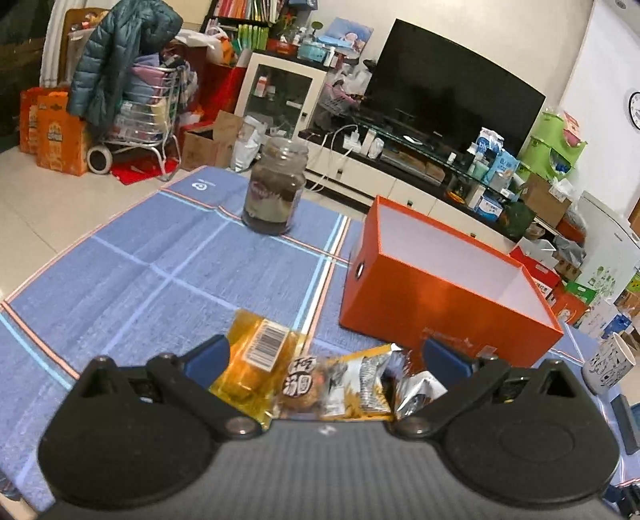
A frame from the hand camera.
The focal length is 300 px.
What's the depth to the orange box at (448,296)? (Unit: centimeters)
29.4

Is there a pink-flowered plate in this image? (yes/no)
No.

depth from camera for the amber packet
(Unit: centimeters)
22.5

